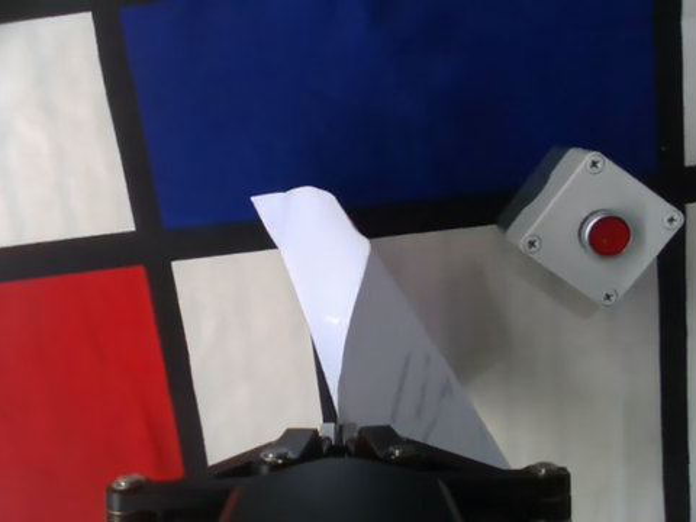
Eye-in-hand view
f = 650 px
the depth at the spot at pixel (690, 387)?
50.9 cm.
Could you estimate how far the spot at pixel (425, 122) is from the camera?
46.7 cm.
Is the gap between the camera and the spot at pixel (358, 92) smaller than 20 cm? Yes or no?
No.
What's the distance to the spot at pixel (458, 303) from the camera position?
49.6 cm.
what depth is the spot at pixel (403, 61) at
45.8 cm.
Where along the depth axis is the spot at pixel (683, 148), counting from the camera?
46.8 cm.
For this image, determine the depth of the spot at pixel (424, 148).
47.1 cm.
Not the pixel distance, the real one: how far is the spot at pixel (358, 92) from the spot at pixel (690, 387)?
34.0 cm.
